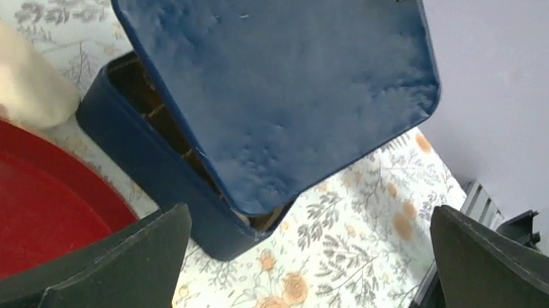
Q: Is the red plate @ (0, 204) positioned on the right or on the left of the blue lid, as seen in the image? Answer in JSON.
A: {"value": "left"}
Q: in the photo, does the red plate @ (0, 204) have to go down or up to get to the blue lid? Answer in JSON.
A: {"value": "up"}
